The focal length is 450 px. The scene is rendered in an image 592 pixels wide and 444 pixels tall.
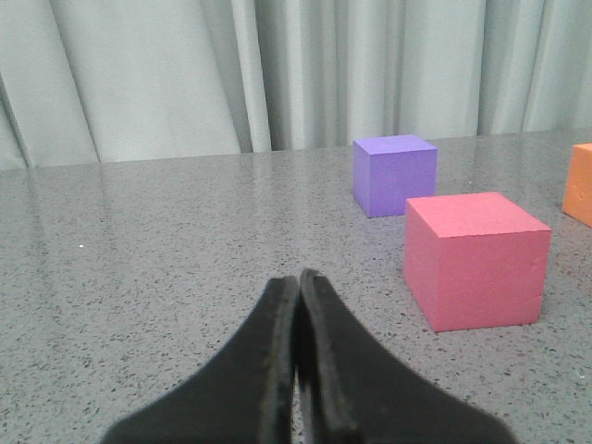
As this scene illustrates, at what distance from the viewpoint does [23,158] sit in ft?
2.095

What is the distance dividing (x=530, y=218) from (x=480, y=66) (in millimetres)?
467

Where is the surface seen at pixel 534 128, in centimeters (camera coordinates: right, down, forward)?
(35.7, -11.0, 68.7)

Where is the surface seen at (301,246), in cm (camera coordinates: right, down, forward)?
(0.3, 3.6, 36.2)

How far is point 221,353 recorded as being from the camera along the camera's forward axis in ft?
0.260

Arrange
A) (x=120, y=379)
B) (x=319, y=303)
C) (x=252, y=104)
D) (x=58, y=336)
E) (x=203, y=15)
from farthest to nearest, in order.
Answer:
1. (x=252, y=104)
2. (x=203, y=15)
3. (x=58, y=336)
4. (x=120, y=379)
5. (x=319, y=303)

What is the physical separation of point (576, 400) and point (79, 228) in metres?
0.401

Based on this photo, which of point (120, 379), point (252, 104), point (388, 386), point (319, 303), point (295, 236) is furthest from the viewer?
point (252, 104)

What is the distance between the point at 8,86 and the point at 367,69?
474mm

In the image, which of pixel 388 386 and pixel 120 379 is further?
pixel 120 379

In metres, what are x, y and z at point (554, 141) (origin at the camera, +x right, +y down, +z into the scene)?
(0.351, -0.081, 0.622)

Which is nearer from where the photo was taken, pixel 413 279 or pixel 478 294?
pixel 478 294

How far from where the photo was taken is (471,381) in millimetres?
219

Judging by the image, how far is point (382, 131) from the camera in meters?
0.684

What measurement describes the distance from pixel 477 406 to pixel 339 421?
0.563ft

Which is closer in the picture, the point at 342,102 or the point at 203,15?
the point at 203,15

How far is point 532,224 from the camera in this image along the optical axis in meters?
0.243

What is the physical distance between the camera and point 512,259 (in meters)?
0.241

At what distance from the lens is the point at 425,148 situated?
1.298ft

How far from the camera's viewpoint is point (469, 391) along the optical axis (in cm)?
21.3

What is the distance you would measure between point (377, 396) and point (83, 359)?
0.232 metres

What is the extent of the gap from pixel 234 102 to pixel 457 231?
474mm

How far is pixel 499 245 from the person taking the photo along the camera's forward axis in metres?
0.237
